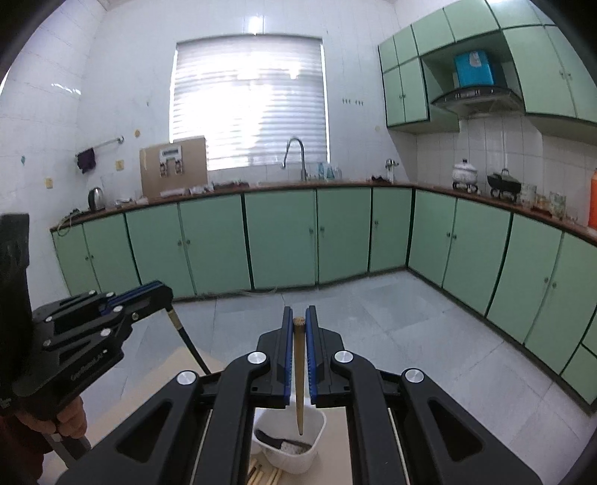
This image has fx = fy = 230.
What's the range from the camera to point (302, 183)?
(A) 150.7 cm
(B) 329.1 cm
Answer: (A) 150.7 cm
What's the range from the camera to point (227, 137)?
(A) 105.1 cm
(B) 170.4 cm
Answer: (B) 170.4 cm
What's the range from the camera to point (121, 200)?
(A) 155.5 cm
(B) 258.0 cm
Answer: (A) 155.5 cm
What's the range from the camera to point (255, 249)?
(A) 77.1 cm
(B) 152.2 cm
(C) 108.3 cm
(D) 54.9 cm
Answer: (B) 152.2 cm
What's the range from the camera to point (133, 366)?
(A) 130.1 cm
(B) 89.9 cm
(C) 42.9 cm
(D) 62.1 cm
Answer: (B) 89.9 cm
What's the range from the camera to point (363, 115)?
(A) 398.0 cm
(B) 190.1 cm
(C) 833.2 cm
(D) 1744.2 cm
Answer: (B) 190.1 cm
